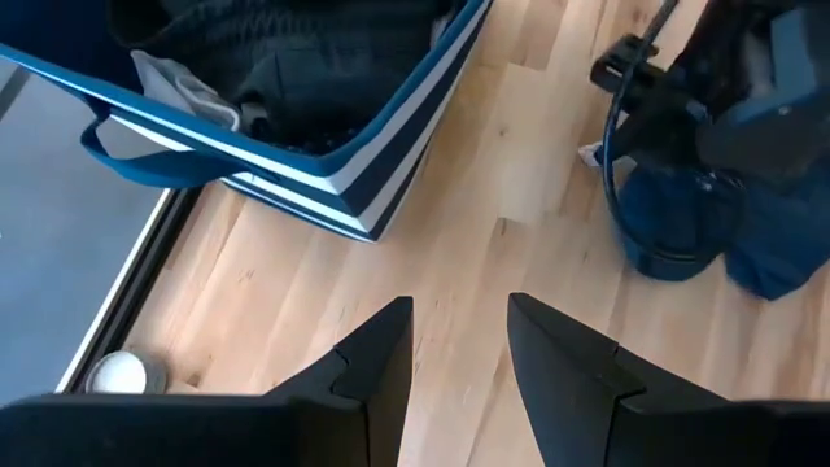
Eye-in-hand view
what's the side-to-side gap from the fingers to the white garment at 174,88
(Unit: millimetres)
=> 200 mm left
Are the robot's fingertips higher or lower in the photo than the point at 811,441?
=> higher
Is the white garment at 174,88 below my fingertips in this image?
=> no
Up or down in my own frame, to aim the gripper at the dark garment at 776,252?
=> down
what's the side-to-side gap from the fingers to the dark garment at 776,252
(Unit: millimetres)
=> 333 mm right
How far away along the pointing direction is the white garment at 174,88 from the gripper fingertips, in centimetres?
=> 24.6 cm
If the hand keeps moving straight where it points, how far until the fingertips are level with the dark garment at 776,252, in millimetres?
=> 274 mm
